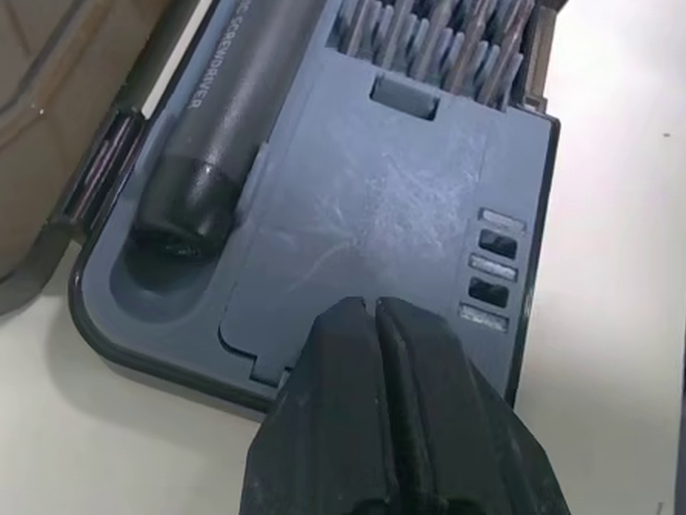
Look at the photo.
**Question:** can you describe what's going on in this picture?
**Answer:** an open plastic case with a dark screwdriver and a row of metal bits lies on a pale surface. a black gripper reaches in from the bottom of the view, over the lower part of the case. part of a see-through brownish lid shows at the left.

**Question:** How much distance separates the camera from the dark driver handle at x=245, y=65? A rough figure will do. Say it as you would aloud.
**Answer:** one hundred fifteen millimetres

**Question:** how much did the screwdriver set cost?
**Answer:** i can't tell the price from the photo.

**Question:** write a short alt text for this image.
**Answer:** a black gripper over an open screwdriver kit on a pale surface.

